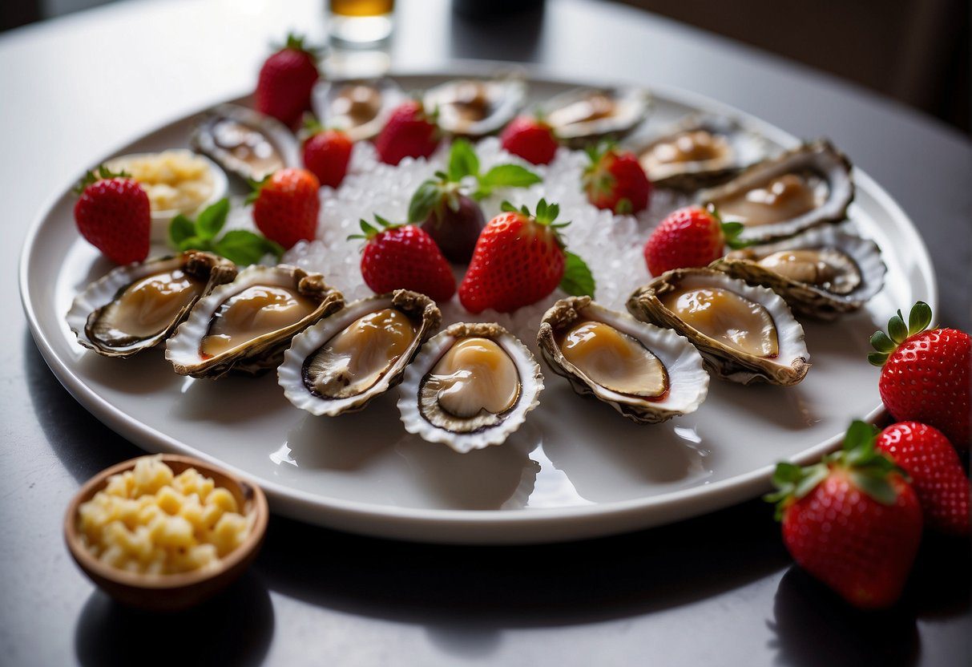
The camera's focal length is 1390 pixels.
Operator: What gripper opening do I need for the red strawberry seen at 852,520, in mm? No need to be exact.
Robot: 47 millimetres
Operator: How long is the oyster shell seen at 728,325 at its longest point, in mm? No need to be exact.
Robot: 80 millimetres
Operator: Find the true width of the small wooden bowl. Use mm. No need to be exact.
Robot: 64 millimetres
Operator: What's the range from the camera to the white oval plate, in mm? No need to be exact.
Robot: 534 millimetres
Operator: Which of the two, the red strawberry seen at 852,520 or the oyster shell seen at 728,325, is further from the camera?
Robot: The oyster shell
Operator: How far do you reckon the yellow garnish in dish seen at 160,521 is from the red strawberry seen at 852,520, in mm? No need to be exact.
Robot: 234 millimetres
Operator: I want to know how far the small wooden bowl seen at 179,583 is from the white oval plate seen at 490,483. Use mm. No need to be exact.
Robot: 131 millimetres
